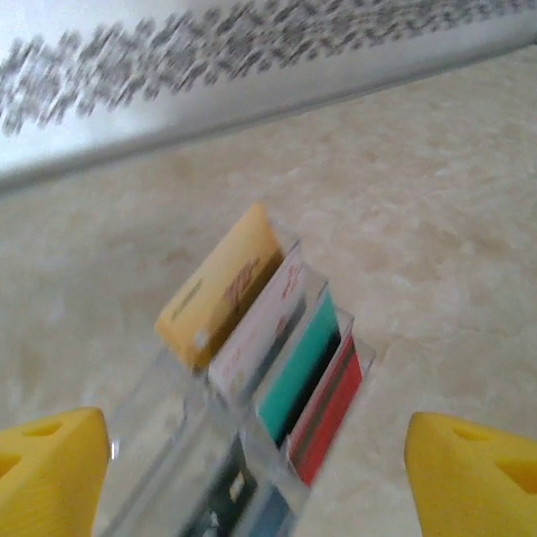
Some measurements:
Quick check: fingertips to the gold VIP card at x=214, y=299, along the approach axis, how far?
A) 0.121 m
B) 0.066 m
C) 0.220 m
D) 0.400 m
A
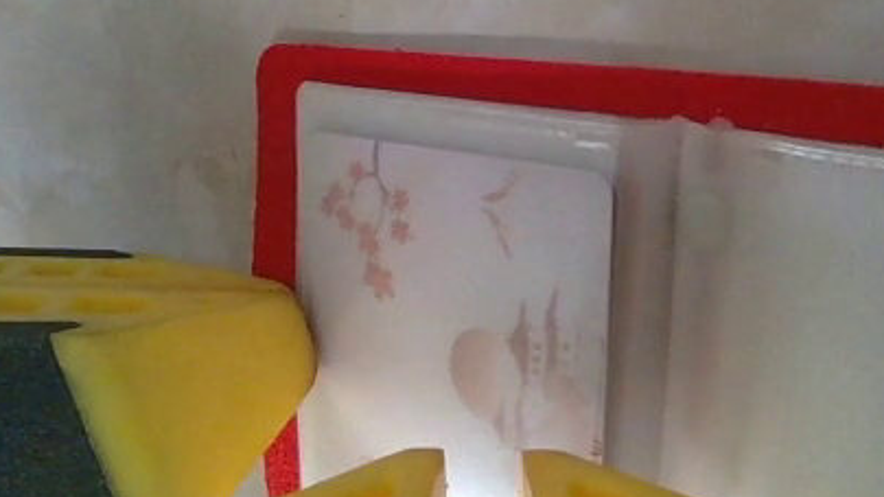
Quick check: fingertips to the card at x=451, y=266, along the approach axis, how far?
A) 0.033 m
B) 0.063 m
A
